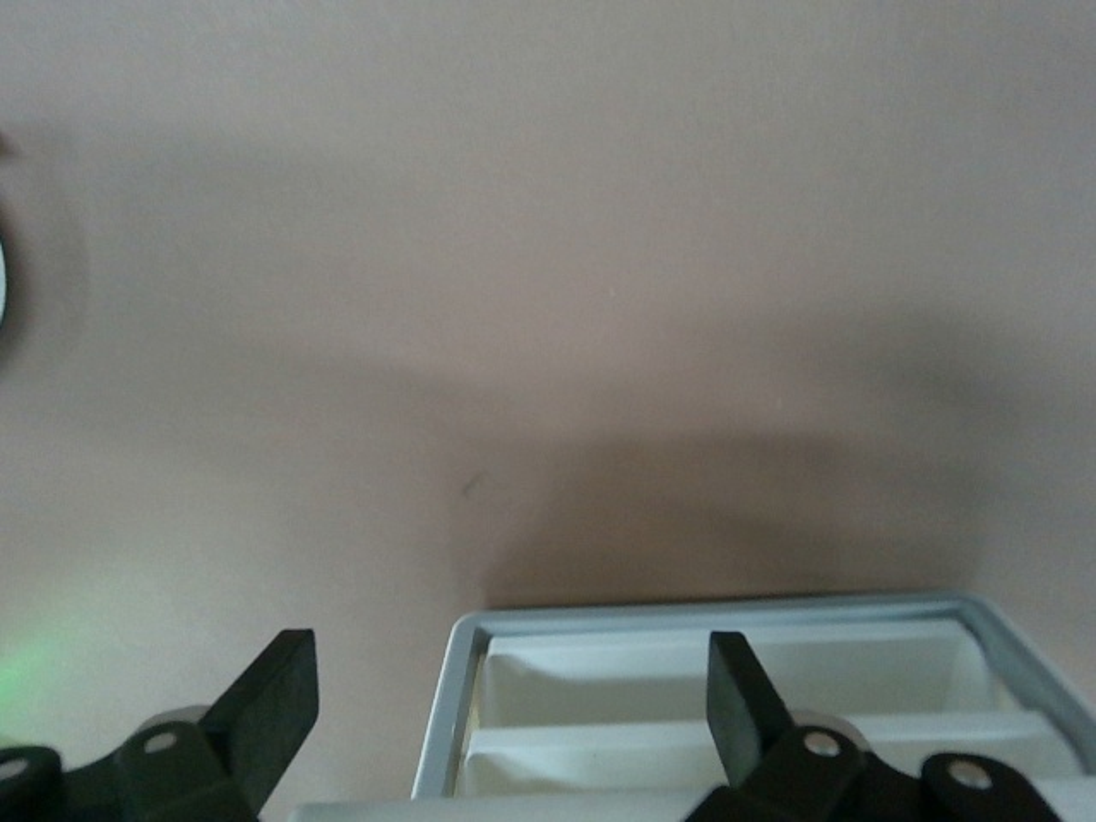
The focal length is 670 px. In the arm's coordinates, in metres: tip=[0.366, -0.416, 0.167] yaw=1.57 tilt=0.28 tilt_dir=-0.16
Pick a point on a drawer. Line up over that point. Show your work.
Drawer: pixel (600, 690)
Where the gripper would land: (547, 417)
Error right in the image: about 0.027 m
Error up in the image: about -0.150 m
Image right, in the arm's axes = (cos(yaw), sin(yaw)) = (cos(1.57), sin(1.57)) = (0.001, 1.000)
Image up, in the arm's axes = (-sin(yaw), cos(yaw)) = (-1.000, 0.001)
Move = error right * image right + error up * image up = 0.027 * (0.001, 1.000) + (-0.150) * (-1.000, 0.001) = (0.150, 0.027) m
Goal = tip + move = (0.366, -0.416) + (0.150, 0.027) = (0.516, -0.389) m
Distance to move = sqrt(0.150^2 + 0.027^2) = 0.152 m
Lined up before moving (within 0.02 m)? 0.152 >= 0.02, so no
